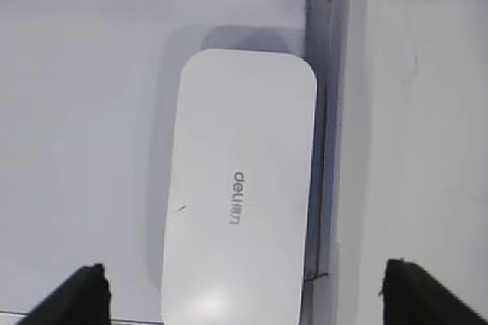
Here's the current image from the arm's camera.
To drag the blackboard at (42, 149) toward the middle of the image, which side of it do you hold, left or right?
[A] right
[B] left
A
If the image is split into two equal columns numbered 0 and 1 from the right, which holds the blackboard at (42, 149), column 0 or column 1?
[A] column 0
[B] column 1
B
